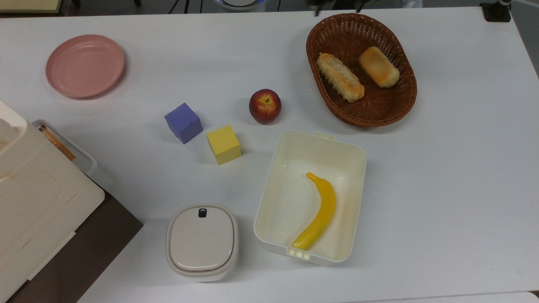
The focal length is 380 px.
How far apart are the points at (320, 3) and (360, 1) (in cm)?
8.3
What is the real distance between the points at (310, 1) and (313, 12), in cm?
5.0
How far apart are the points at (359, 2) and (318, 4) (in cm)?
8.5
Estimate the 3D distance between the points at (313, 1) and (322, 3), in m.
0.015
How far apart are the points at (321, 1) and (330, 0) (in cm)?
1.6
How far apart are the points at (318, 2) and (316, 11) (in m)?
0.032
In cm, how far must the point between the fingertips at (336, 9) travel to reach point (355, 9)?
3.8
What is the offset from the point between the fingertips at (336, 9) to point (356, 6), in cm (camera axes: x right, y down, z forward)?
3.8, -0.5, -0.5
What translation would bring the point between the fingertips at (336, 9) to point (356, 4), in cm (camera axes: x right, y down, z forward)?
3.8, -0.9, -0.2
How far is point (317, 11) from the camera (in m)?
0.707
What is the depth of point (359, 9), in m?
0.714
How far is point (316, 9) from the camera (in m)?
0.703
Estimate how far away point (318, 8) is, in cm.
69.4
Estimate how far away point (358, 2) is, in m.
0.711
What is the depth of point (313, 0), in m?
0.661
